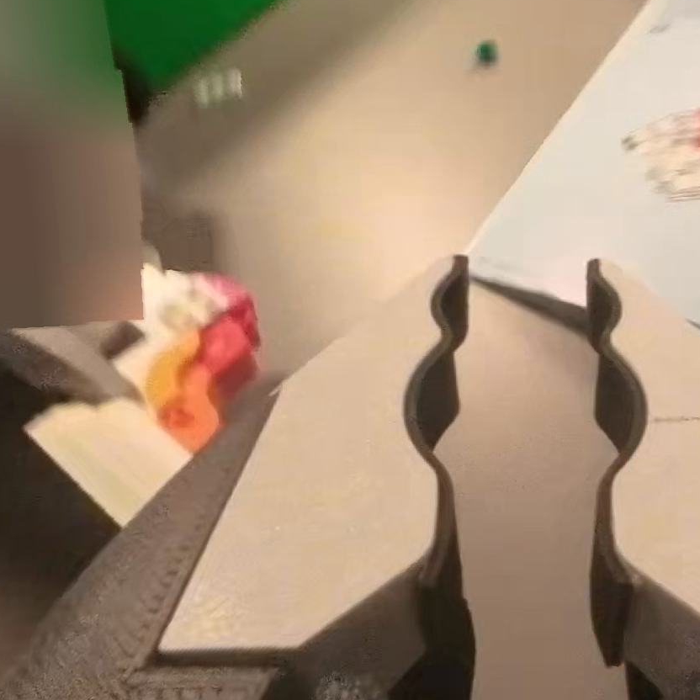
closest to lens, the spot at pixel [543, 681] or the spot at pixel [288, 182]:
The spot at pixel [543, 681].
the spot at pixel [336, 151] depth beyond the spot at pixel [604, 122]:
5.9 centimetres.
distance from camera to the spot at pixel [267, 202]:
30.3 centimetres.
d(the spot at pixel [288, 182], the spot at pixel [336, 151]):
2.5 centimetres.
foreground pick, the spot at pixel [188, 40] vs the spot at pixel [691, 157]:
The spot at pixel [691, 157].
